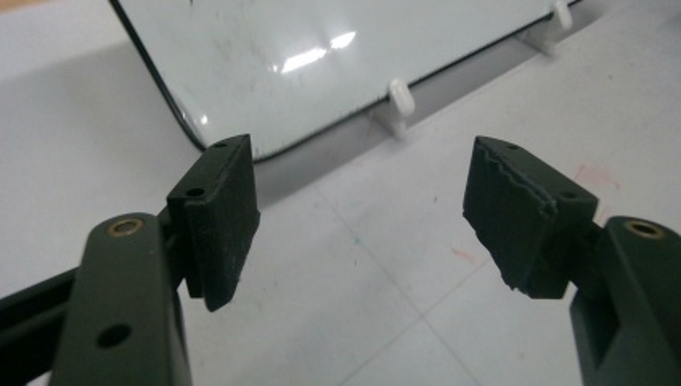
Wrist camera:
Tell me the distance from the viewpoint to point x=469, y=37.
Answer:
About 23.3 cm
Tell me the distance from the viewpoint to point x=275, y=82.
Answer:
About 18.0 cm
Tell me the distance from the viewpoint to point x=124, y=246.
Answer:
About 6.9 cm
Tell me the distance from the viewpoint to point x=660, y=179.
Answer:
About 22.3 cm
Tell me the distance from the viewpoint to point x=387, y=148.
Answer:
About 22.6 cm
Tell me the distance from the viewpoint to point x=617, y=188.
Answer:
About 21.7 cm
